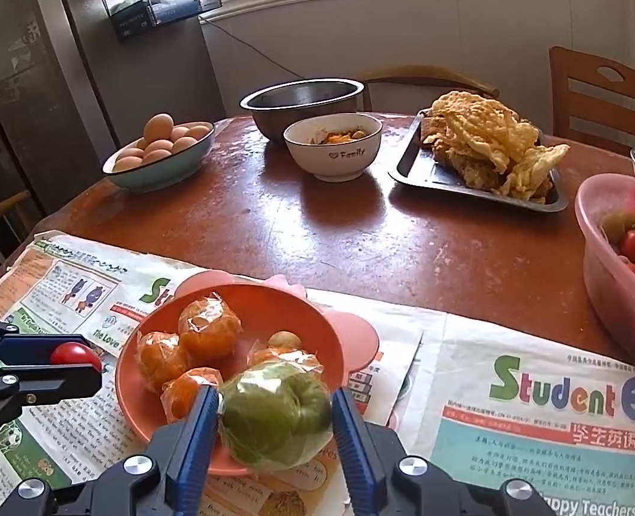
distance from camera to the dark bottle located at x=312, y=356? no dark bottle in view
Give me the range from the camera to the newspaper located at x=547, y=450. 15.9 centimeters
